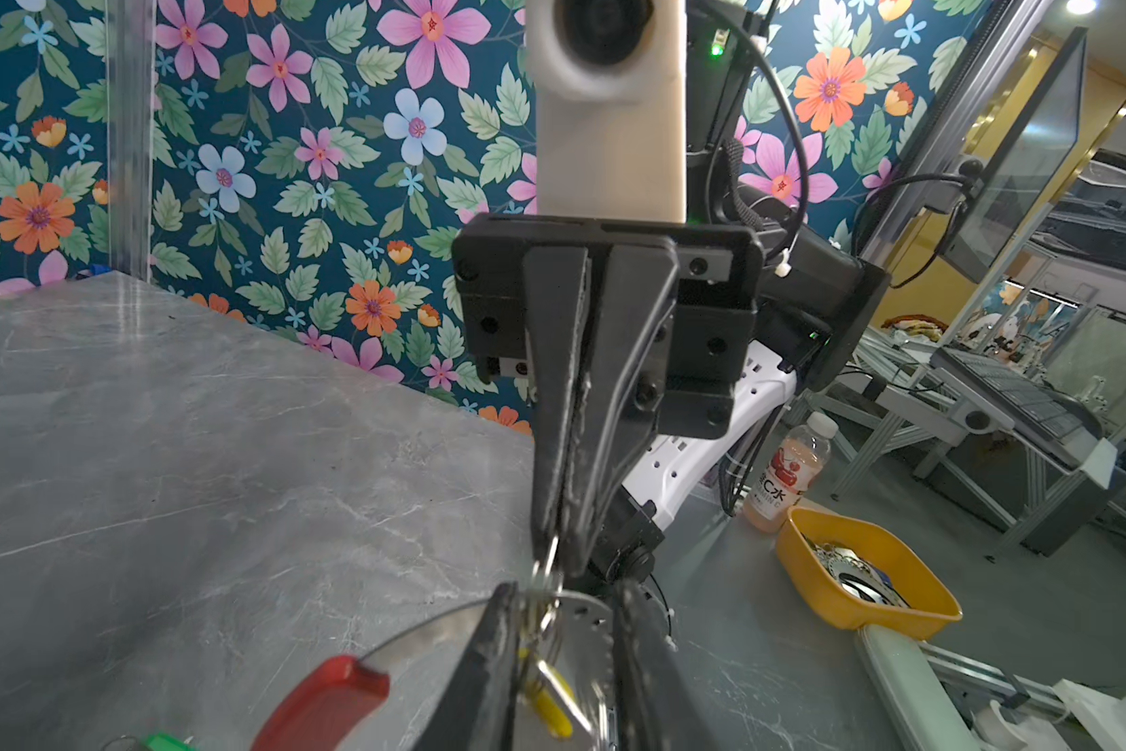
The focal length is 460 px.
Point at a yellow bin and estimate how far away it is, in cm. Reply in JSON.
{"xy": [870, 539], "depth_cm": 75.4}
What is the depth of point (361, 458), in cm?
55.5
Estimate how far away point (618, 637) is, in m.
0.082
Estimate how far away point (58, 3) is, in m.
0.523
